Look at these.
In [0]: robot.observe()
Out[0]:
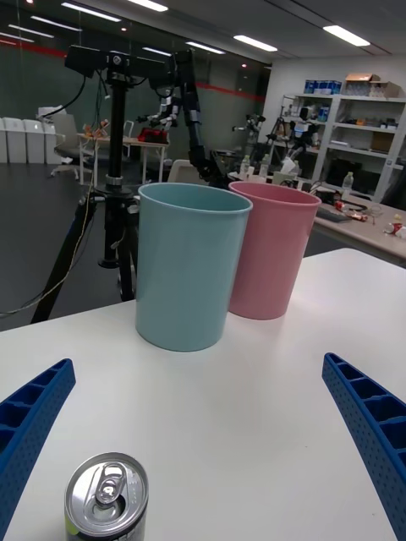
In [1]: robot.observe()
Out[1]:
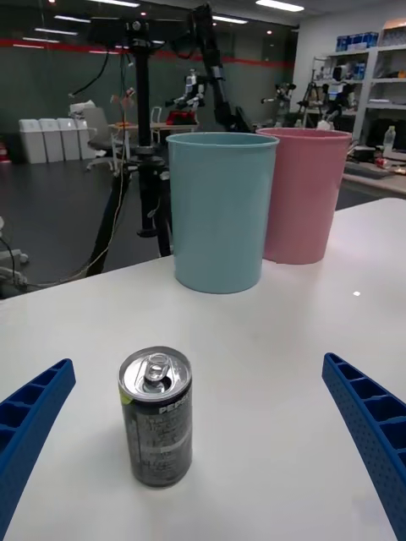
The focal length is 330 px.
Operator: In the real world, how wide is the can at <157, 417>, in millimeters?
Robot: 51 mm
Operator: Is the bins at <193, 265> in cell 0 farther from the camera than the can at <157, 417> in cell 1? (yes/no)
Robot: yes
